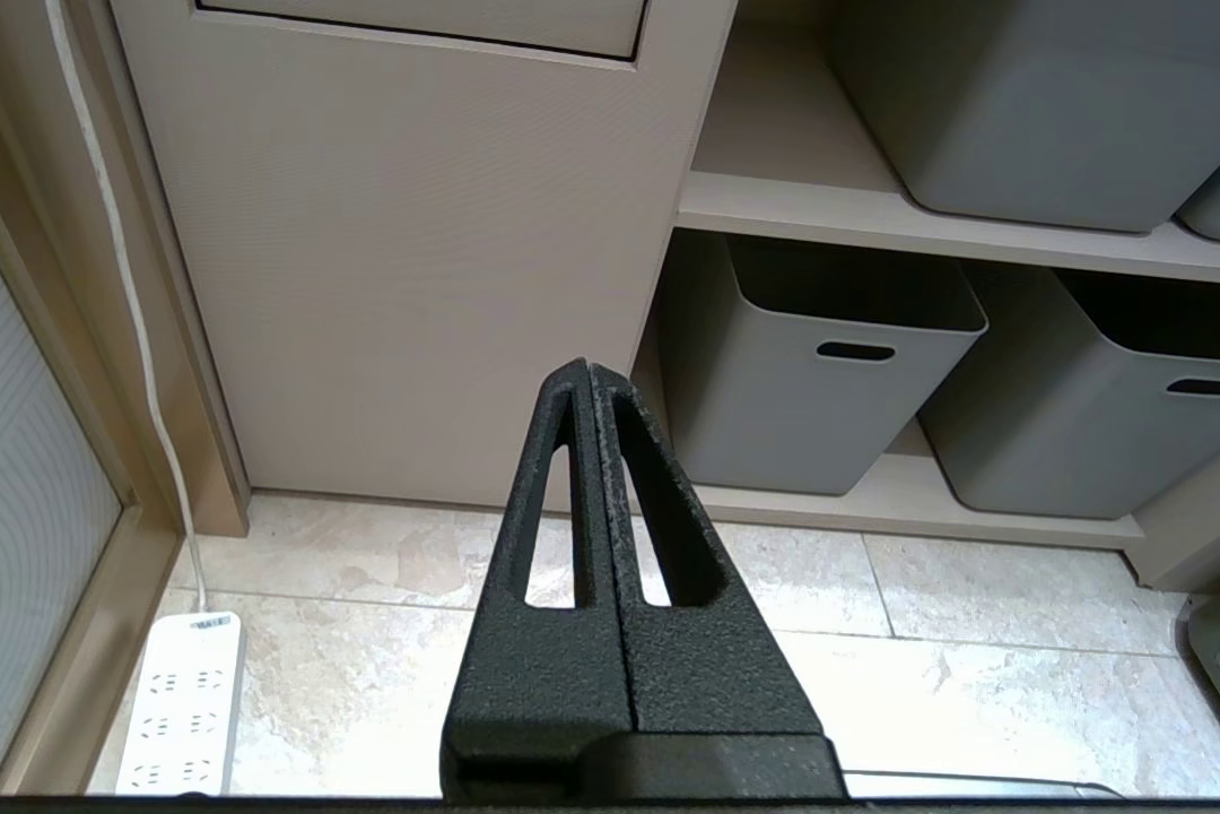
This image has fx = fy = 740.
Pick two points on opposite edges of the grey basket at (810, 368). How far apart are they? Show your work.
Physical span ≈ 31.7 cm
Opposite edges: (660, 353), (938, 382)
Span in pixels = √((938 - 660)² + (382 - 353)²) = 280 px
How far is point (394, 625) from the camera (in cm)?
80.4
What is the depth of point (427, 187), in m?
0.568
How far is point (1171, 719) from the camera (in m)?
0.814
